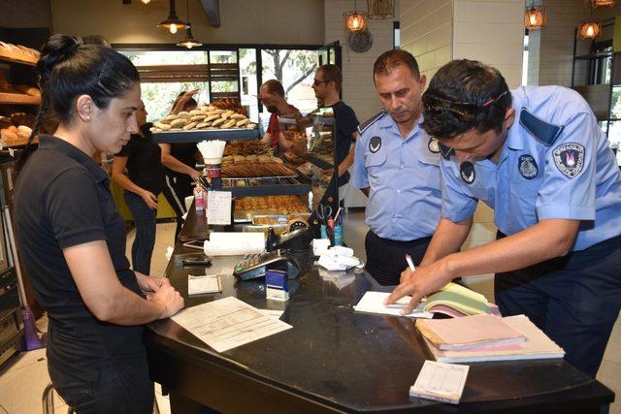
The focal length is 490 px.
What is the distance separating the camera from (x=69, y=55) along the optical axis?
134 centimetres

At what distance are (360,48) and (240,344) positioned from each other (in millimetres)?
7888

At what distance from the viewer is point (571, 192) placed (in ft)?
4.74

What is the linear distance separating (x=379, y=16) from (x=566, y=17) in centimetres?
524

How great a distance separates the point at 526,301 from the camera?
186cm

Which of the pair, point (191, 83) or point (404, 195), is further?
point (191, 83)

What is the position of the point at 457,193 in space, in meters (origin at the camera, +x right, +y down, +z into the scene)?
(0.57, -0.05, 1.93)

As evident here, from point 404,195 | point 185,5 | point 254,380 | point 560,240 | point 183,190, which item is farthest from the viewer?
point 185,5

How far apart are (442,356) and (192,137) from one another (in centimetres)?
210

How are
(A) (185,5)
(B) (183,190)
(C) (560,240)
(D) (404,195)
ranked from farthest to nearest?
(A) (185,5), (B) (183,190), (D) (404,195), (C) (560,240)

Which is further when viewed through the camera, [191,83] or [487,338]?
[191,83]

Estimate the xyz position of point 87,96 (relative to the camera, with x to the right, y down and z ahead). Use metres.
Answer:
(-0.59, -0.29, 1.30)

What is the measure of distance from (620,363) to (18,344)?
13.1ft

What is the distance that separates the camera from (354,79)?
8602 mm

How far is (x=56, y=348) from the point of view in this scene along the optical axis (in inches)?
54.9

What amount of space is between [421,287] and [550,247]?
39cm

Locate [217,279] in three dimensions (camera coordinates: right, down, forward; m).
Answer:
(-0.34, 0.27, 1.83)

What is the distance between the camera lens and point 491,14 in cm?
336

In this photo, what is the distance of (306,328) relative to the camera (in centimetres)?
145

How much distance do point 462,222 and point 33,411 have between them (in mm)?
2508

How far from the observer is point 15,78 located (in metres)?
5.35

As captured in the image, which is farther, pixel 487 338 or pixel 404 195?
pixel 404 195

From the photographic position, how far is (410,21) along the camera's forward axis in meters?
4.21
